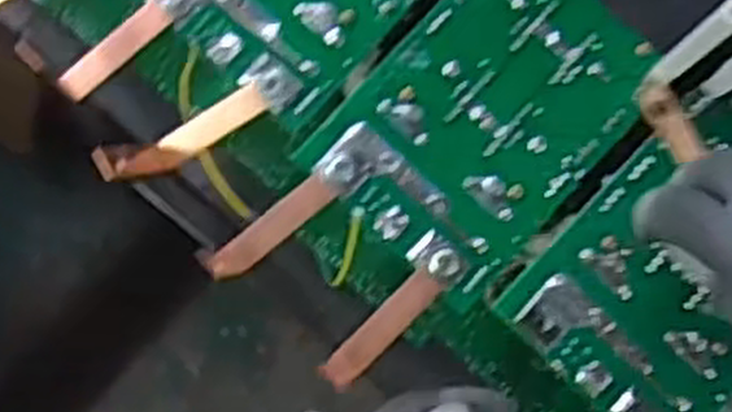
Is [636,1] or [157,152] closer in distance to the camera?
[157,152]

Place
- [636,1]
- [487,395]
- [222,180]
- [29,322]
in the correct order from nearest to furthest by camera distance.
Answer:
[487,395], [222,180], [636,1], [29,322]

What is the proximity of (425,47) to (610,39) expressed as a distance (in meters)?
0.095

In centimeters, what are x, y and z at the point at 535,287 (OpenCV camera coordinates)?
(8.1, 3.9, 49.2)

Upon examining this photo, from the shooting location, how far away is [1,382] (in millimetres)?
1321

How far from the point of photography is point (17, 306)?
1.305 meters

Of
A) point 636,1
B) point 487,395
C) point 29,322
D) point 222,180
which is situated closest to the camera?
point 487,395

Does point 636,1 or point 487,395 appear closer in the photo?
point 487,395

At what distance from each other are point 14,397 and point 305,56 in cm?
98.6

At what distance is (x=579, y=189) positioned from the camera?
1.657ft

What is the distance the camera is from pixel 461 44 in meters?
0.511

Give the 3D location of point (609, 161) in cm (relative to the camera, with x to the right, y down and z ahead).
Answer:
(12.0, -2.2, 50.8)

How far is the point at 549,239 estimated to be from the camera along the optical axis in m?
0.499

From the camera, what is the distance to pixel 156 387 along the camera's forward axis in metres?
1.292

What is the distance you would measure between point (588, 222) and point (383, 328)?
11.2 cm

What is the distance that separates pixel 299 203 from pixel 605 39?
176mm

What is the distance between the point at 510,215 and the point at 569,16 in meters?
0.107

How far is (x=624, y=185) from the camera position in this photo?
504mm

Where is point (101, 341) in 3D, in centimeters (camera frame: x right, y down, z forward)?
(-34.9, 17.8, 133.6)

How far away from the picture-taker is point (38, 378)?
1.329 meters

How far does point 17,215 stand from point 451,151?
0.906 metres

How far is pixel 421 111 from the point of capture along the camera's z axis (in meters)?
0.502

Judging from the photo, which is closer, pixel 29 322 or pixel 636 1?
pixel 636 1
